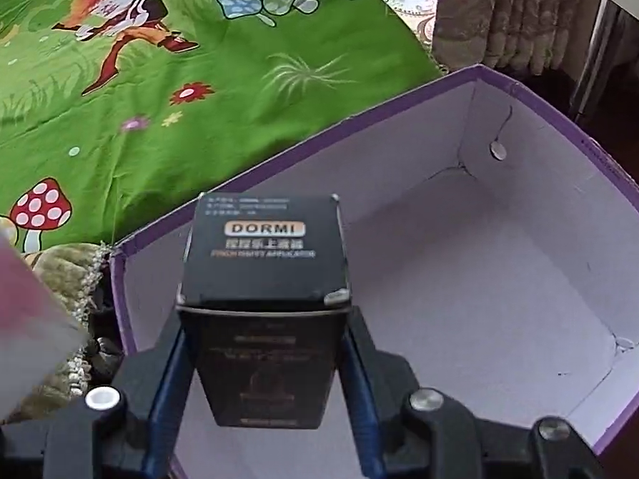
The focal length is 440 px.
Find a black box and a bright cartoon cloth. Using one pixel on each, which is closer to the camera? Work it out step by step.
Black box: pixel (266, 297), depth: about 9.7 cm
Bright cartoon cloth: pixel (139, 44), depth: about 41.6 cm
Comparison: 9.7 < 41.6
Closer to the camera: black box
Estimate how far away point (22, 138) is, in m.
0.360
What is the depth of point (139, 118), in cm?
33.7
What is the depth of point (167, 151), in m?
0.300
